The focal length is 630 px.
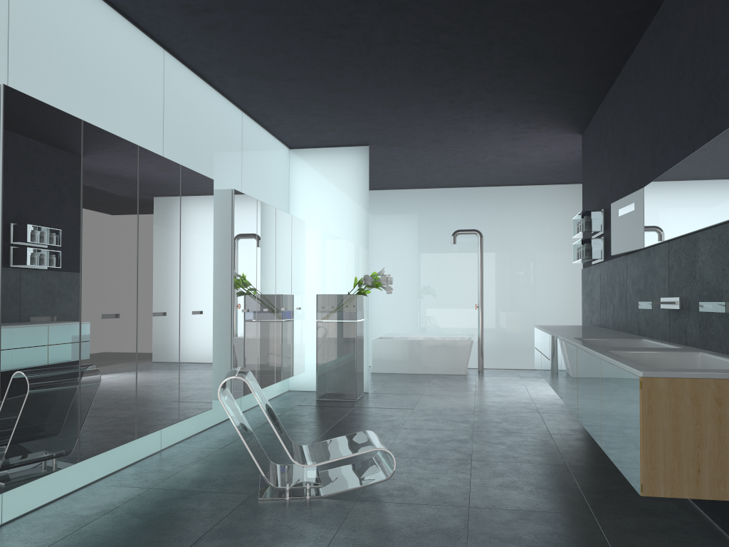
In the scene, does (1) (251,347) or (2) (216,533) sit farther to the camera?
(1) (251,347)

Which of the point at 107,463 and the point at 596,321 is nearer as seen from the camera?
the point at 107,463

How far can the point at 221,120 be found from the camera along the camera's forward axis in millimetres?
7295

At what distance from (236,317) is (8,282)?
3303 mm

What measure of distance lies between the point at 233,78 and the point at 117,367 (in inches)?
144

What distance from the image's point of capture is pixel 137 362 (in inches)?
187

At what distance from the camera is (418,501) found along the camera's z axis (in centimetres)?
440

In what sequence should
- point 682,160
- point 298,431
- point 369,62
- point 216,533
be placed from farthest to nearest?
point 298,431 → point 369,62 → point 682,160 → point 216,533

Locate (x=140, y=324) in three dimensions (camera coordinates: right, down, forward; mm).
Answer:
(-1698, 282, 4786)

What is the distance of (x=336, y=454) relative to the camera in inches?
182

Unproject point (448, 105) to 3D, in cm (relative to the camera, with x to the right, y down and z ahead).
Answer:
(103, -222, 772)

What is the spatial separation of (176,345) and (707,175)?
4.18m

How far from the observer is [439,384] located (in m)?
10.6

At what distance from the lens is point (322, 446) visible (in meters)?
4.92

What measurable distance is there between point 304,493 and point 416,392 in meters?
5.30

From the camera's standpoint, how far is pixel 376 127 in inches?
343

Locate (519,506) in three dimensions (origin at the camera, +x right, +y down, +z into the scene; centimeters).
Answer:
(106, 149, 431)

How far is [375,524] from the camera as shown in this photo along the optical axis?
3.95 metres

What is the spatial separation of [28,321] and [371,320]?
10.1 meters

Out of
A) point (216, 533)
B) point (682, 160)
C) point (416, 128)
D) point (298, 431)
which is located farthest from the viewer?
point (416, 128)

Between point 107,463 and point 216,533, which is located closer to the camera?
point 216,533

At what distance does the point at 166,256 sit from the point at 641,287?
416cm

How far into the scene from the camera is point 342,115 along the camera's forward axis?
26.7 ft
